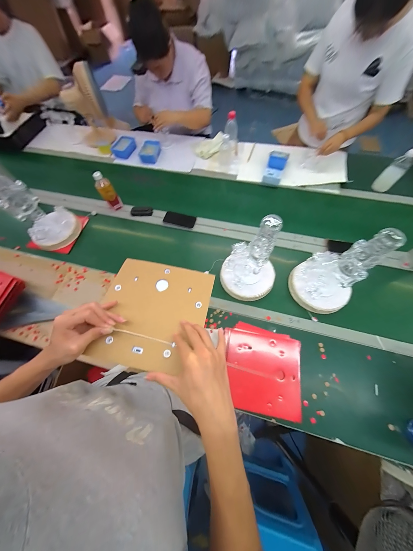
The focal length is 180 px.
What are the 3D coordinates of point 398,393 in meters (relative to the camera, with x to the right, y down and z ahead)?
(0.605, 0.373, 0.582)

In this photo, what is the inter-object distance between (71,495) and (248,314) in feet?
2.015

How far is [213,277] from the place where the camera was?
418 mm

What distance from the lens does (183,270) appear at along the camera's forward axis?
42.9 cm

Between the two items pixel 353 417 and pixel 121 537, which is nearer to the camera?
pixel 121 537

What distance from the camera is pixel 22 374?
302mm

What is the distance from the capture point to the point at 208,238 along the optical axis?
0.887 m

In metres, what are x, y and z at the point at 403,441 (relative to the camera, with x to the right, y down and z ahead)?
(0.567, 0.478, 0.531)

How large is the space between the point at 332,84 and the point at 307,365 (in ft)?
4.093

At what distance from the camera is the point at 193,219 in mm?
886

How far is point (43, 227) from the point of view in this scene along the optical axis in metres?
0.776

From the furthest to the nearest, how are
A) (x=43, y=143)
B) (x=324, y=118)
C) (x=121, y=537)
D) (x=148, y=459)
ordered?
1. (x=43, y=143)
2. (x=324, y=118)
3. (x=148, y=459)
4. (x=121, y=537)

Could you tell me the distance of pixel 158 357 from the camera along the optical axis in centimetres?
33.5

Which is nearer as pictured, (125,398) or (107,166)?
(125,398)

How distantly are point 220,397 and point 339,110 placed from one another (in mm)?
1349

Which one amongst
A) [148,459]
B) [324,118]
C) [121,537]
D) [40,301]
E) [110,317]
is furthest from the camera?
[324,118]

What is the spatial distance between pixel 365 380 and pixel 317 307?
26.4cm

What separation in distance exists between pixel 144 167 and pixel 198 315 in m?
1.081

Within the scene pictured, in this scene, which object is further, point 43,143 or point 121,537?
point 43,143

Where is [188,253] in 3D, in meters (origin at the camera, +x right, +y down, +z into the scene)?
(-0.094, -0.116, 0.966)

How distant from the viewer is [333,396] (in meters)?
0.582

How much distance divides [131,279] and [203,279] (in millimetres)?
160

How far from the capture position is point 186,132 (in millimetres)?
1220
